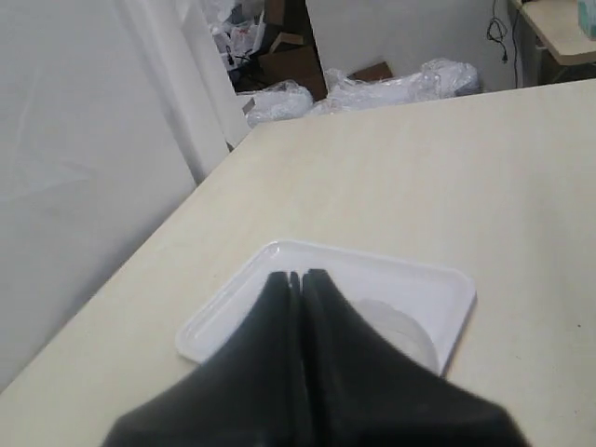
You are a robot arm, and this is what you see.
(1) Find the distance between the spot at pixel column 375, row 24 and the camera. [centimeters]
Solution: 232.3
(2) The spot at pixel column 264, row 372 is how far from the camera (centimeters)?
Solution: 7.0
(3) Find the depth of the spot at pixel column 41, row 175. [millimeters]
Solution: 566
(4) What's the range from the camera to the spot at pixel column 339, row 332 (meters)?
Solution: 0.082
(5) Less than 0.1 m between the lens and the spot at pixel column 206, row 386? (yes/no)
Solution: Yes
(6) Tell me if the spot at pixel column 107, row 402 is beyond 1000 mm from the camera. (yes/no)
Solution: No
